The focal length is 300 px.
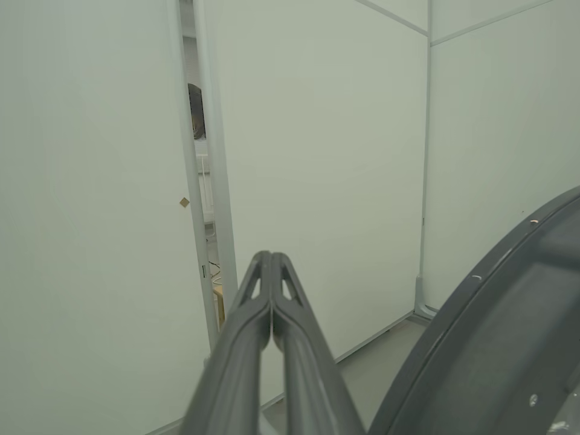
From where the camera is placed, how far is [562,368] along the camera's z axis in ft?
0.46

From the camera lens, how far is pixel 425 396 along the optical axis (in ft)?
0.42

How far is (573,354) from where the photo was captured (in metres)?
0.14

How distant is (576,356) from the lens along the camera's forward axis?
0.476ft

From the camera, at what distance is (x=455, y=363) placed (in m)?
0.13

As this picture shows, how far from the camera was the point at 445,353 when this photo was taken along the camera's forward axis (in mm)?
131

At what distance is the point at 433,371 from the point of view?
13.0 centimetres
